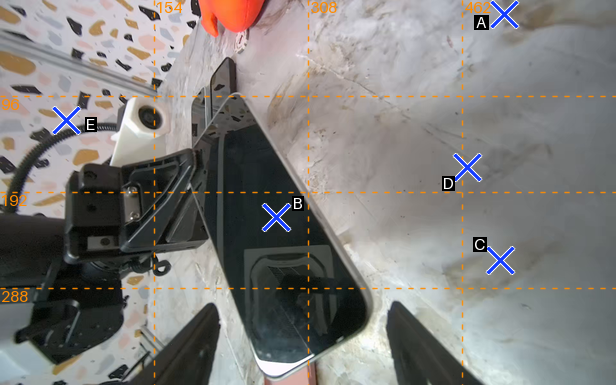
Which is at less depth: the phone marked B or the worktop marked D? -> the phone
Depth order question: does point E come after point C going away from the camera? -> yes
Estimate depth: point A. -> 13.1 cm
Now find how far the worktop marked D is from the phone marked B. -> 12.4 cm
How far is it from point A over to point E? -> 93.8 cm
